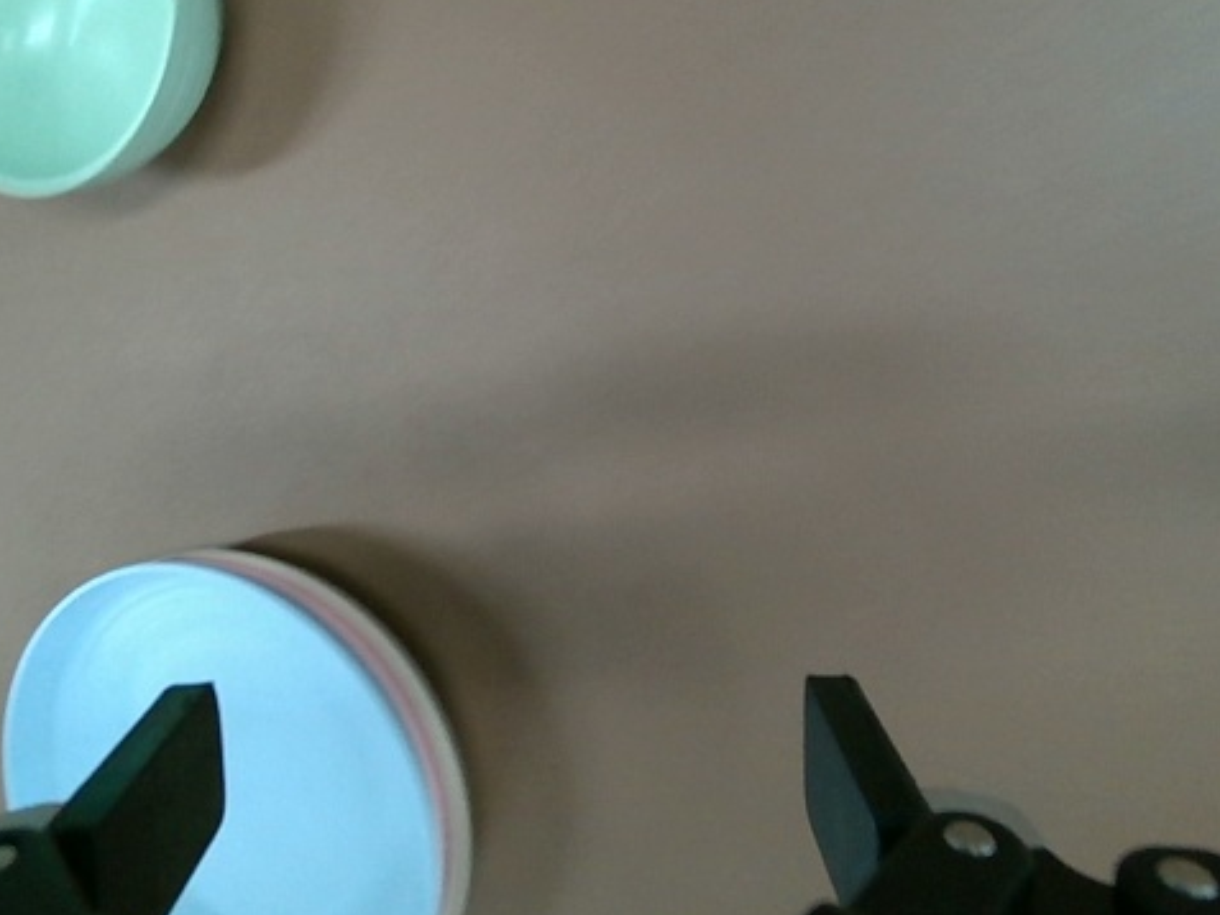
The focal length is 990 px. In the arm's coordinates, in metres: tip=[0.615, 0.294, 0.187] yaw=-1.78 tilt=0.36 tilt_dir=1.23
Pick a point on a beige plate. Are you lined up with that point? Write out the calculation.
Beige plate: at (464, 821)
Going straight down, the gripper lands at: (731, 475)
Offset right in the image ≈ -0.092 m
Offset up in the image ≈ -0.128 m
Image right, in the arm's axes = (cos(yaw), sin(yaw)) = (cos(-1.78), sin(-1.78)) = (-0.208, -0.978)
Image up, in the arm's axes = (-sin(yaw), cos(yaw)) = (0.978, -0.208)
Move = offset right × image right + offset up × image up = -0.092 × (-0.208, -0.978) + (-0.128) × (0.978, -0.208) = (-0.106, 0.117) m
Target = tip + move = (0.615, 0.294) + (-0.106, 0.117) = (0.509, 0.411) m
Distance to move = √((-0.106)² + 0.117²) = 0.158 m
Lined up (within 0.02 m)? 0.158 ≥ 0.02, so no
